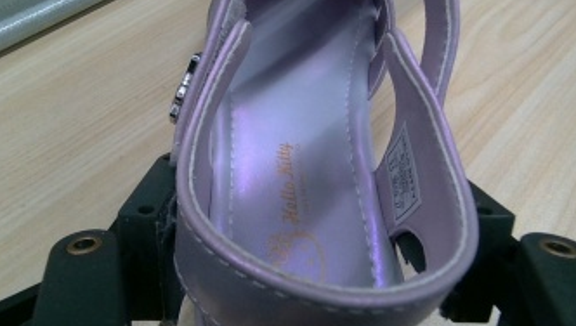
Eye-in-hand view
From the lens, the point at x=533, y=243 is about 6.7cm away.
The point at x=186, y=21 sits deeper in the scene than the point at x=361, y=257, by 8.7cm.
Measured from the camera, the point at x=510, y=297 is 7.0cm away.
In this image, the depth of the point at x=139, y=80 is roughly 15.1cm.
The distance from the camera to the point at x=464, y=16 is 18.7cm.
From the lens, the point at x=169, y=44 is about 16.5cm away.
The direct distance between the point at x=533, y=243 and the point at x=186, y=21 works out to 16.1cm.
